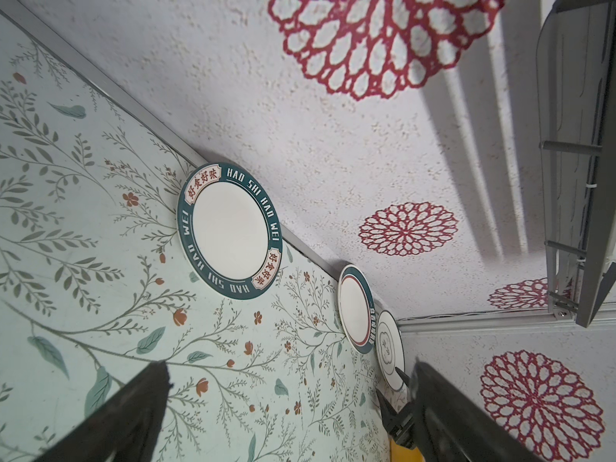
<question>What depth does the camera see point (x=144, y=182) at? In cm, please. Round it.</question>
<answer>27 cm</answer>
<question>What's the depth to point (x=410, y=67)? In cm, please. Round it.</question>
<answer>27 cm</answer>
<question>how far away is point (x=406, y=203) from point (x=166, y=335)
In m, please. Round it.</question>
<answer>0.39 m</answer>
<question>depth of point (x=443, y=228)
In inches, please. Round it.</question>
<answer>19 in</answer>
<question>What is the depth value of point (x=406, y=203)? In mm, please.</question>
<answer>443 mm</answer>
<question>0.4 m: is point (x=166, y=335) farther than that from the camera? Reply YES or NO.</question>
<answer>NO</answer>
